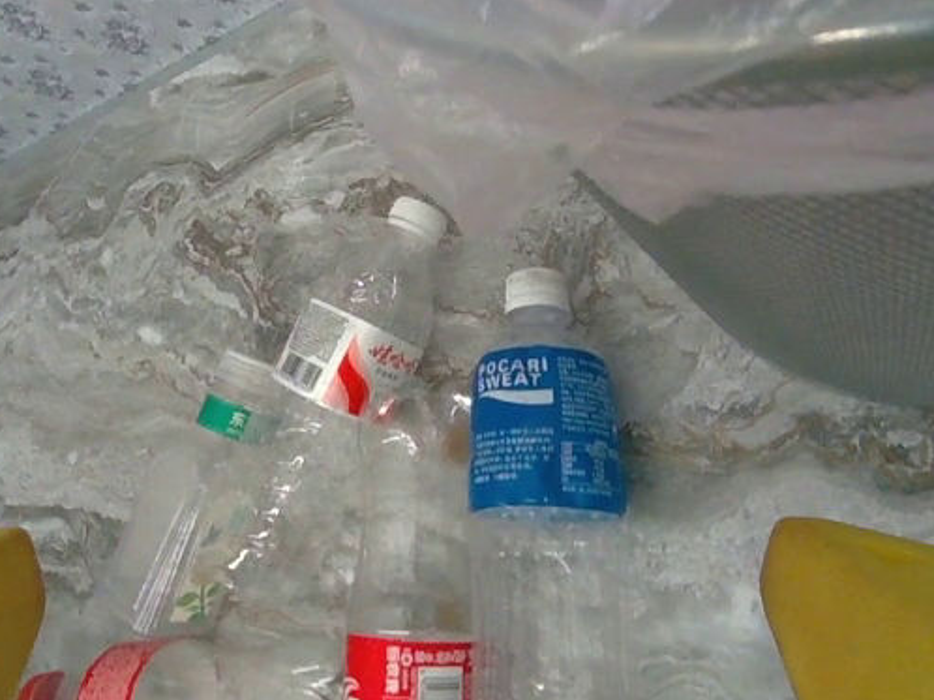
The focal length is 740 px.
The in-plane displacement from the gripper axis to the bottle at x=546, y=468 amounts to 60 mm to the right and 123 mm down.
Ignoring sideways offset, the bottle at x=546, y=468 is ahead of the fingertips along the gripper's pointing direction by 167 mm.
